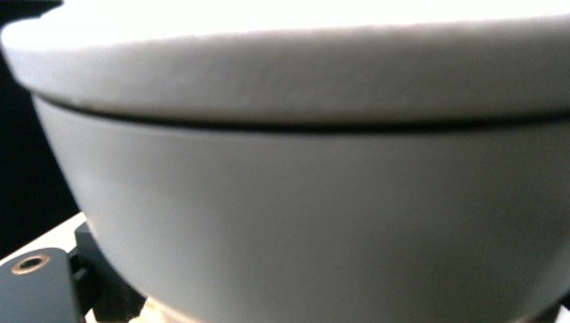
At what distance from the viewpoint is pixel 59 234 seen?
0.48 metres

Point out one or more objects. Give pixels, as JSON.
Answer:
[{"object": "white cup", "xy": [321, 202]}]
